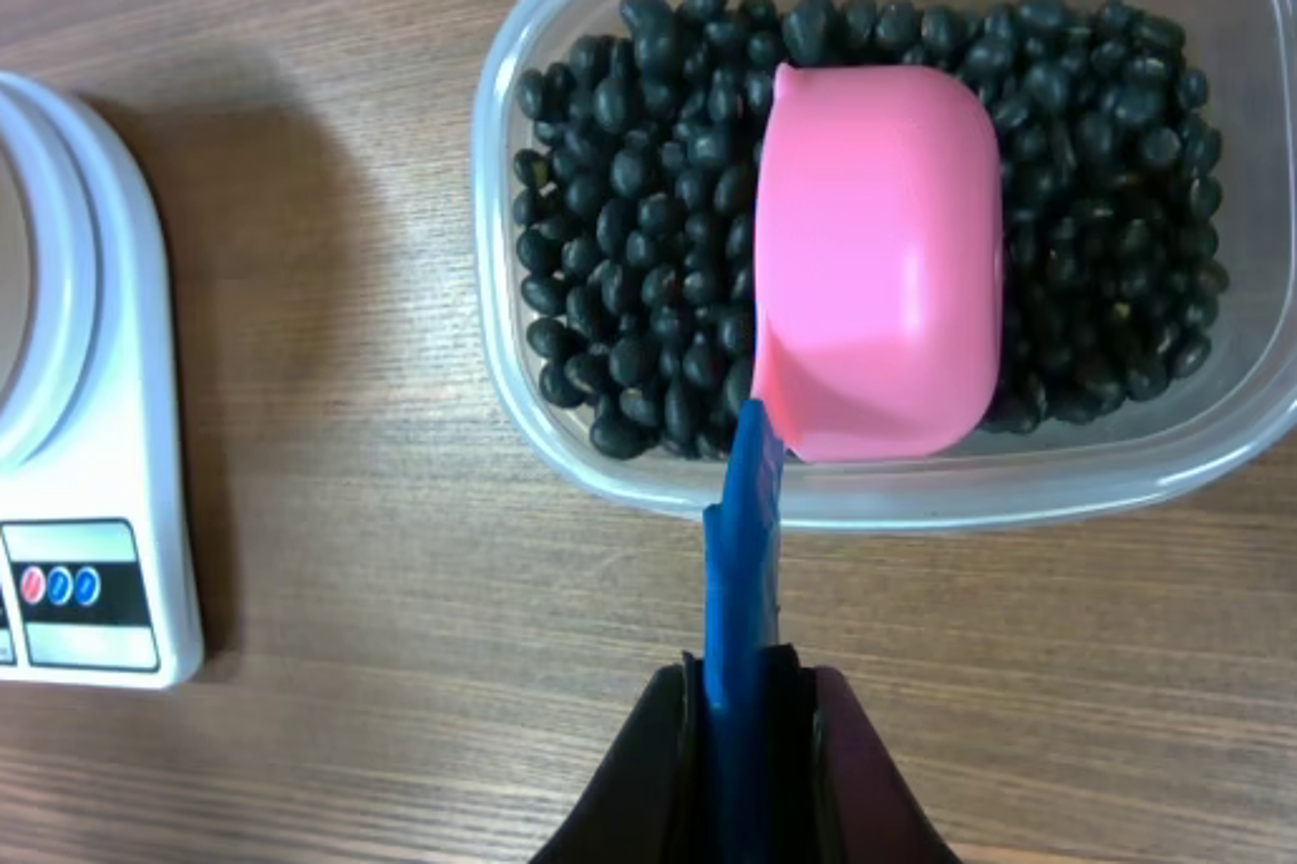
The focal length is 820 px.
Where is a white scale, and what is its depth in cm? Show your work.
Location: (76, 595)
Edges: (80, 104), (80, 681)
Span in pixels = 681 - 104 = 577 px
Physical span ≈ 20.3 cm
Depth = focal length × physical span / span in pixels = 820 × 20.3 / 577 = 28.8 cm
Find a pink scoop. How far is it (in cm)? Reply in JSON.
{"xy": [877, 175], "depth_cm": 12.8}
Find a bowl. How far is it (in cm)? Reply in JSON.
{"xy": [1270, 11], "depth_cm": 13.5}
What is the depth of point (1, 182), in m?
0.247
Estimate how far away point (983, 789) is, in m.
0.214
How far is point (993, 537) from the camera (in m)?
0.212
